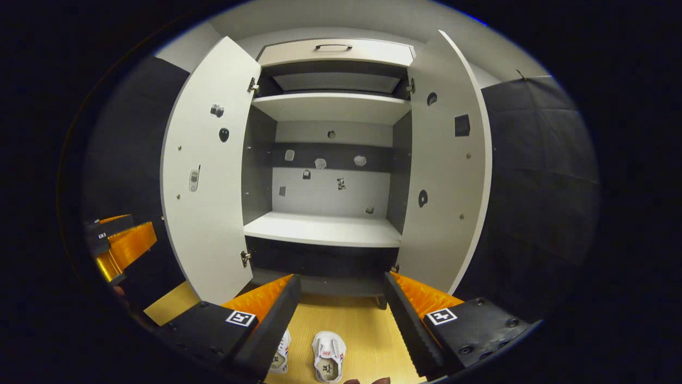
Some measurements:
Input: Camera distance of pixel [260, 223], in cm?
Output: 52.4 cm.
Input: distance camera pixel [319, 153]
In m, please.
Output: 0.686 m.
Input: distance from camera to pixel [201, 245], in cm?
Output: 25.9 cm.
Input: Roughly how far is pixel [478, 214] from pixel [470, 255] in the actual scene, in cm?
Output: 7.0 cm.
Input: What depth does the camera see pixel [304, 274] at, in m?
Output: 0.552 m.
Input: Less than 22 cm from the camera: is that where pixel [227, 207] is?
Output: No.
